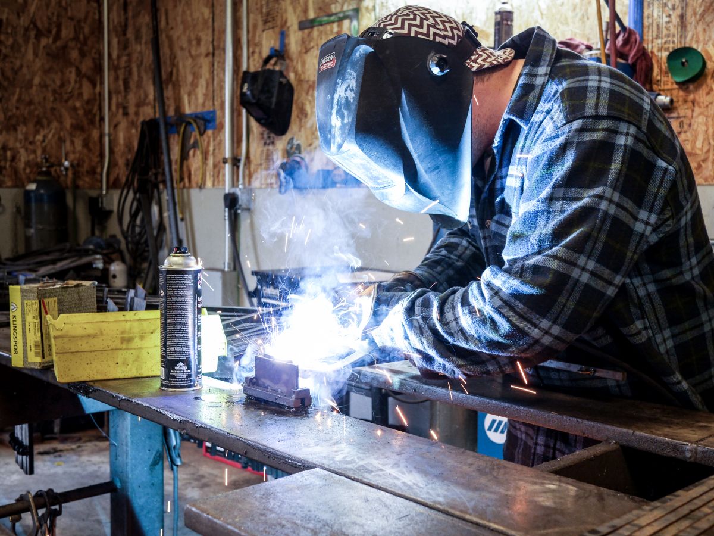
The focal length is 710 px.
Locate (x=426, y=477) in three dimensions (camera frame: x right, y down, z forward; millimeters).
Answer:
(114, 345, 1160)

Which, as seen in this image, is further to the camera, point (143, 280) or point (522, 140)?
point (143, 280)

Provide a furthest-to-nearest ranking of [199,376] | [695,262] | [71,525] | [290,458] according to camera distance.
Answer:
[71,525], [199,376], [695,262], [290,458]

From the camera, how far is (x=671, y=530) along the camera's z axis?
2.90 feet

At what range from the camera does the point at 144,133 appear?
21.6 ft

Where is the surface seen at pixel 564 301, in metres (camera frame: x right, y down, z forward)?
(0.40, 0.06, 1.36)

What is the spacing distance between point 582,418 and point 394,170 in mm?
680

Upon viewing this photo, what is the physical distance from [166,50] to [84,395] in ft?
17.3

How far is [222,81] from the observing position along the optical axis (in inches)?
231

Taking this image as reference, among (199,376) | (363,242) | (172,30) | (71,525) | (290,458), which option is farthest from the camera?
(172,30)

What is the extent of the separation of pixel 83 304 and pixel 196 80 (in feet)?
14.5

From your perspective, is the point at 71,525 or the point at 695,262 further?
the point at 71,525

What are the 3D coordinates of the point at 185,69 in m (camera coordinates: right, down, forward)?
(-1.52, -1.76, 6.26)

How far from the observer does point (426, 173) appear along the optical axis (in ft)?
5.41

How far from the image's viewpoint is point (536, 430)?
5.95 ft

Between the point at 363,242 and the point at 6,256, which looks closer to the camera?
the point at 363,242

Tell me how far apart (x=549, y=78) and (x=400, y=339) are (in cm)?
66

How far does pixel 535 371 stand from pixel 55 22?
678 centimetres

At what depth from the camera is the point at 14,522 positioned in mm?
2506

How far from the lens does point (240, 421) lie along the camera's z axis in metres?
1.50

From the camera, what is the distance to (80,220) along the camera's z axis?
7.26m

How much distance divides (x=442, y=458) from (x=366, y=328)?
0.53 m

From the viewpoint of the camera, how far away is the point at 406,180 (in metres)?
1.67
